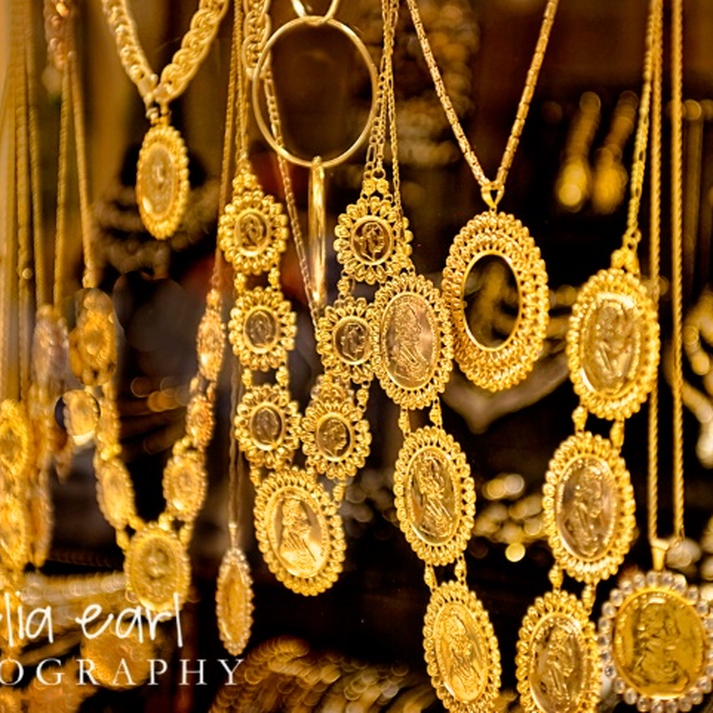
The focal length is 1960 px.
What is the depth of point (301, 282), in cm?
56.8
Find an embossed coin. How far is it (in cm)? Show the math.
Location: (589, 507)
Edge pixels: (584, 432), (592, 583)
Size in pixels = √((592 − 584)² + (583 − 432)²) = 151 px
True size ≈ 4.0 cm
Depth = focal length × true size ÷ size in pixels = 1960 × 4.0 ÷ 151 = 51.9 cm
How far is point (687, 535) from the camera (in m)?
0.51
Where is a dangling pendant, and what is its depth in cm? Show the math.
Location: (162, 180)
Edge pixels: (162, 237), (163, 119)
Size in pixels = √((163 − 162)² + (237 − 119)²) = 118 px
True size ≈ 3.6 cm
Depth = focal length × true size ÷ size in pixels = 1960 × 3.6 ÷ 118 = 59.8 cm
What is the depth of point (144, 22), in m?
0.60
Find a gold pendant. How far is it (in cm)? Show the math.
Location: (528, 288)
Edge pixels: (492, 209), (501, 389)
Size in pixels = √((501 − 492)² + (389 − 209)²) = 180 px
True size ≈ 4.8 cm
Depth = focal length × true size ÷ size in pixels = 1960 × 4.8 ÷ 180 = 52.3 cm
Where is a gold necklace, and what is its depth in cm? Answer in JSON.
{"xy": [150, 85], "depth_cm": 59.8}
